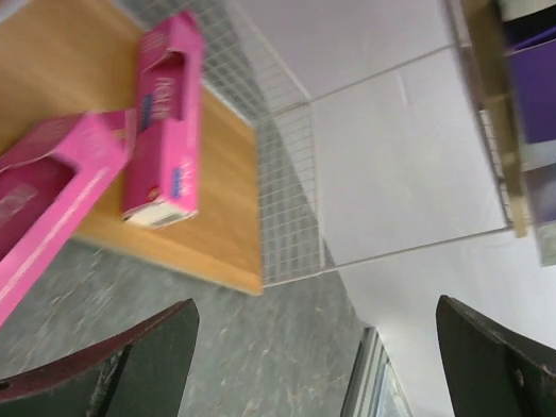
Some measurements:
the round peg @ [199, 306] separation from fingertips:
can't see any round peg
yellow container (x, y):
not visible
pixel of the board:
[230, 202]
